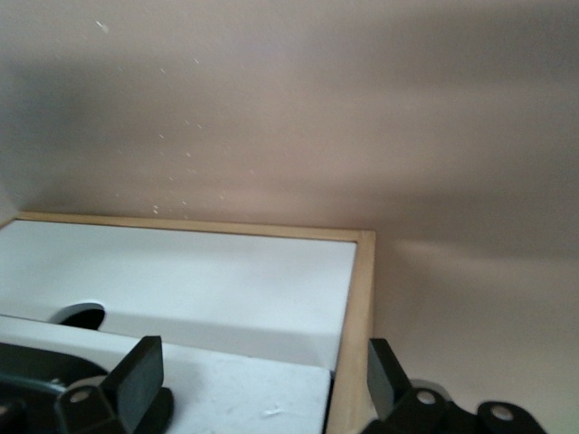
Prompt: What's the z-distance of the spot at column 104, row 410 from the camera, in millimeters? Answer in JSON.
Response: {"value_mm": 98}

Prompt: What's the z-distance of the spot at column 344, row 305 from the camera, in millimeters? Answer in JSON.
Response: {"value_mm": 190}

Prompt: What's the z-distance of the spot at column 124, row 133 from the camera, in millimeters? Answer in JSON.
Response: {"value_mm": 250}

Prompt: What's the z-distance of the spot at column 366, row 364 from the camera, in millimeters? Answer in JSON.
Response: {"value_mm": 161}

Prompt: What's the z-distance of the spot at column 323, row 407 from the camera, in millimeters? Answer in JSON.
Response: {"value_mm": 146}

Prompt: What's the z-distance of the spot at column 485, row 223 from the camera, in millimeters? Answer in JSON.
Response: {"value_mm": 223}

